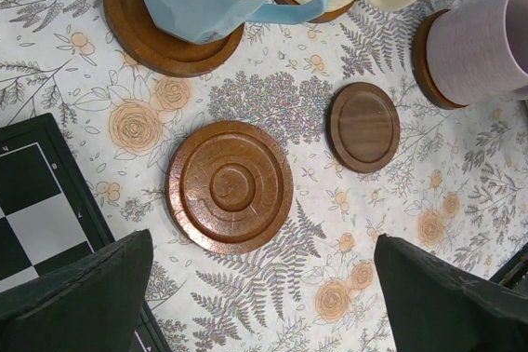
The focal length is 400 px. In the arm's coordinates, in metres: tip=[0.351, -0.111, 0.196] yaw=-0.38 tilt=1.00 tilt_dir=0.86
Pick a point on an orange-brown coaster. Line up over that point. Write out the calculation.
Orange-brown coaster: pixel (228, 187)
Going straight down, the gripper lands at: (163, 229)
Offset right in the image ≈ 0.050 m
Offset up in the image ≈ 0.034 m
Image right, in the arm's axes = (cos(yaw), sin(yaw)) = (cos(-0.38), sin(-0.38)) = (0.929, -0.371)
Image up, in the arm's axes = (-sin(yaw), cos(yaw)) = (0.371, 0.929)
Move = offset right × image right + offset up × image up = 0.050 × (0.929, -0.371) + 0.034 × (0.371, 0.929) = (0.059, 0.013) m
Goal = tip + move = (0.351, -0.111) + (0.059, 0.013) = (0.410, -0.098) m
Distance to move = √(0.059² + 0.013²) = 0.060 m
Lined up to begin with (within 0.02 m)? 0.060 ≥ 0.02, so no
